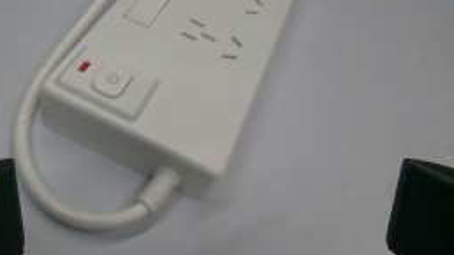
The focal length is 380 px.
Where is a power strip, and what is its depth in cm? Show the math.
Pixel: (150, 90)
Endpoints: (101, 19), (259, 81)
Apparent span = sqrt((259 - 101)^2 + (81 - 19)^2) = 170 px
Physical span: about 8.4 cm
Distance = focal length * physical span / apparent span = 380 * 8.4 / 170 = 18.8 cm
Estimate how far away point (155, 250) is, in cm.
16.3
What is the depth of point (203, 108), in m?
0.177
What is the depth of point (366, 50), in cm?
27.2
